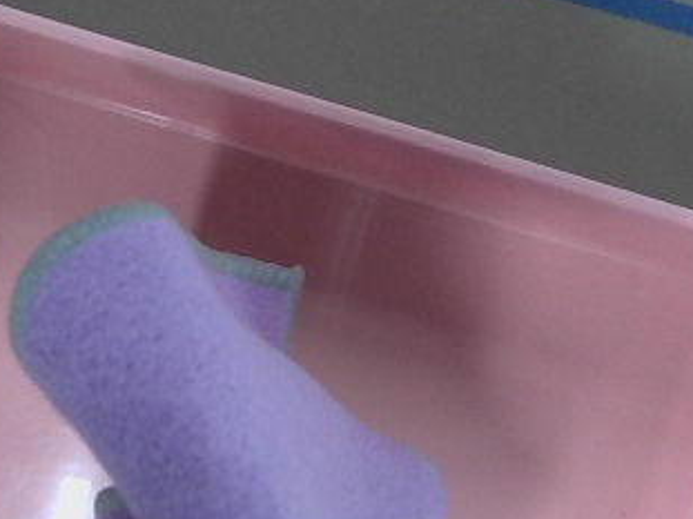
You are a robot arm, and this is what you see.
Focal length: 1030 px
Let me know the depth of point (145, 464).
13.4 centimeters.
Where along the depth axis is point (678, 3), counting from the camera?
36.9 centimeters.
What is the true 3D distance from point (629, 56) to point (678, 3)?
2.5 centimeters.
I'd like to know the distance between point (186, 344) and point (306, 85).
22.4 centimeters.
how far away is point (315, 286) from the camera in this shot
35.1 centimeters.
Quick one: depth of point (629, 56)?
36.8 centimeters.
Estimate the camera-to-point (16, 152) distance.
33.1 centimeters.
